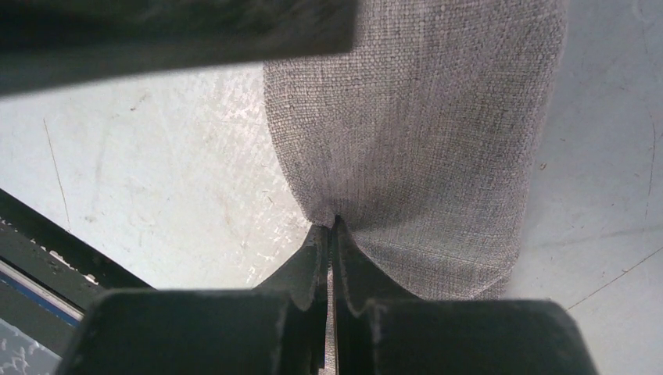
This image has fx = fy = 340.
The side of the gripper that the napkin @ (422, 117) is on is the right.
Counting only the direction the gripper points, the napkin @ (422, 117) is ahead of the jaw tips by 1.5 centimetres.
